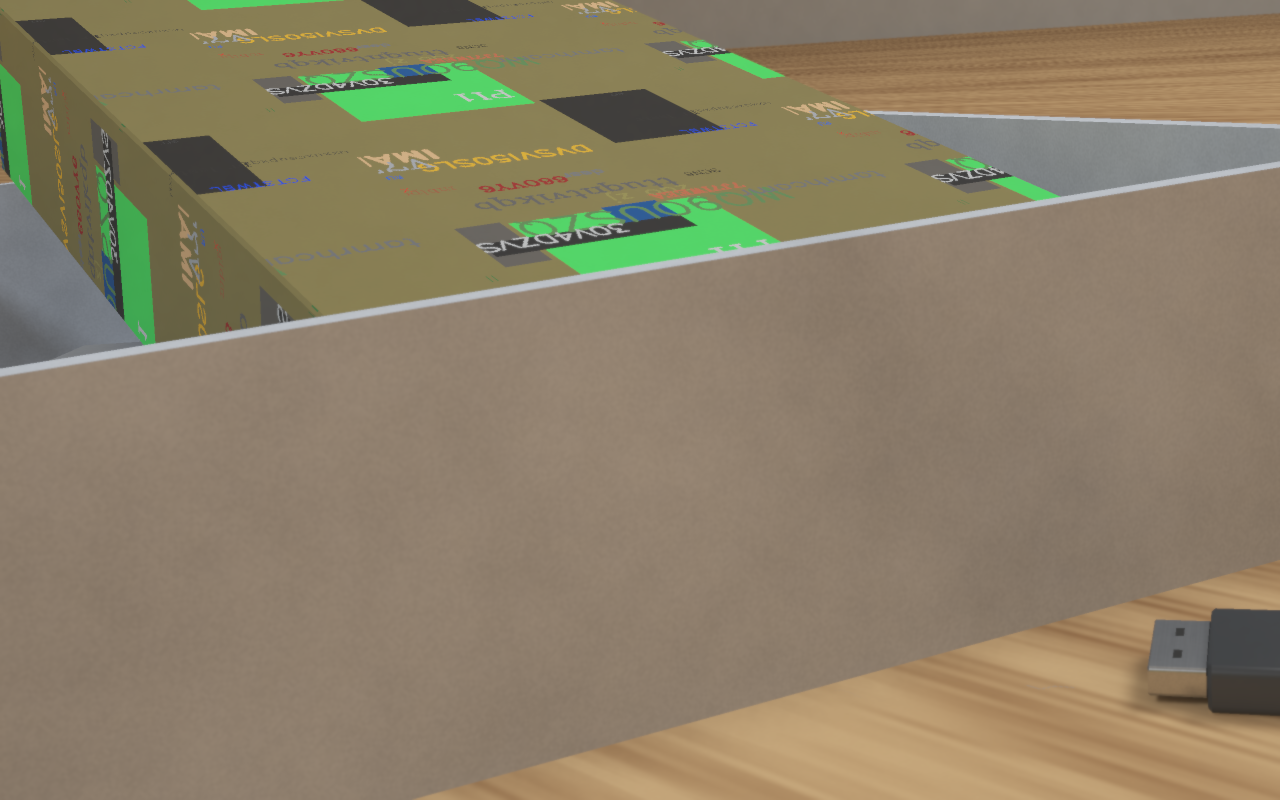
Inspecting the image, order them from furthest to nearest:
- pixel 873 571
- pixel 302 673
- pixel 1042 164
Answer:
1. pixel 1042 164
2. pixel 873 571
3. pixel 302 673

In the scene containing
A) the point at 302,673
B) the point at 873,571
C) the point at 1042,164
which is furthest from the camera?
the point at 1042,164

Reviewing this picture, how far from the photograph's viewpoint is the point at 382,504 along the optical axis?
250 millimetres

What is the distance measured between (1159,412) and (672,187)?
0.131m

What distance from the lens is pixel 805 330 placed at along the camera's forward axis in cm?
27.4

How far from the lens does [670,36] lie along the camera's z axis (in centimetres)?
52.0

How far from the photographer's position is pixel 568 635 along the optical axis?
26.6 centimetres

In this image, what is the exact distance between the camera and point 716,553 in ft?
0.900

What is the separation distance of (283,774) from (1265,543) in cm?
18.8

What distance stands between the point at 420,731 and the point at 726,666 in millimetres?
52

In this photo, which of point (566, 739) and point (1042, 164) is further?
point (1042, 164)

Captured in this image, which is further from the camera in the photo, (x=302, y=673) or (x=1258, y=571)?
(x=1258, y=571)

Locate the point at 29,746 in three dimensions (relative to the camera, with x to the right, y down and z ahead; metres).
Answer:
(-0.085, 0.048, 0.235)

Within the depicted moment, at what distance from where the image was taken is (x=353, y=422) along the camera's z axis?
246 millimetres

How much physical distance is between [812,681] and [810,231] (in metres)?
0.119

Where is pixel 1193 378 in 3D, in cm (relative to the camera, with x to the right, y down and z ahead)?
(10.1, -0.4, 30.8)

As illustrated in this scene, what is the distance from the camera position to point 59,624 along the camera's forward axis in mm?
234

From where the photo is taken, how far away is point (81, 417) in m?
0.231

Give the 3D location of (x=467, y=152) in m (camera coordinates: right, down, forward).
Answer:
(-0.041, -0.059, 0.405)

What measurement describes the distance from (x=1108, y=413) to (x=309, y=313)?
0.147m

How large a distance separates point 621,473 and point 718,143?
0.582 ft

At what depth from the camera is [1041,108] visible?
1389 mm
